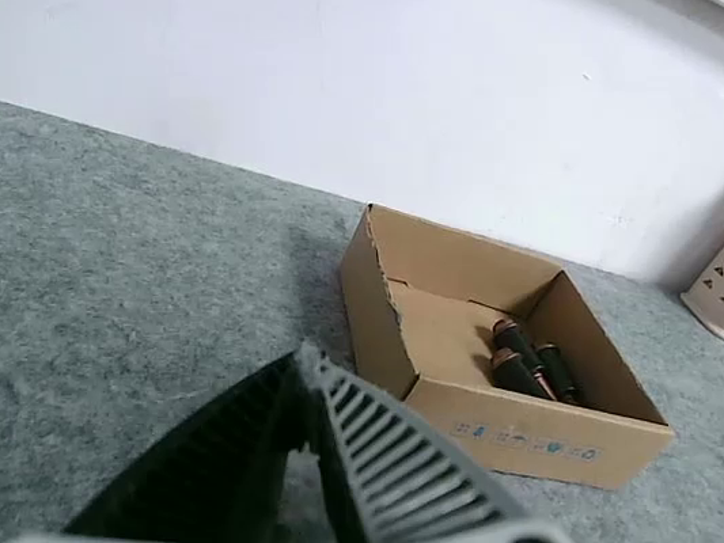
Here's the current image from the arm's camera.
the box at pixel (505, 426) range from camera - 292 mm
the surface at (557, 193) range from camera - 542 mm
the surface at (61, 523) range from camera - 205 mm
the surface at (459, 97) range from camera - 469 mm
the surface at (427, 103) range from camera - 466 mm
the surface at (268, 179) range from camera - 466 mm
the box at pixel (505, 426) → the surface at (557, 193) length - 305 mm
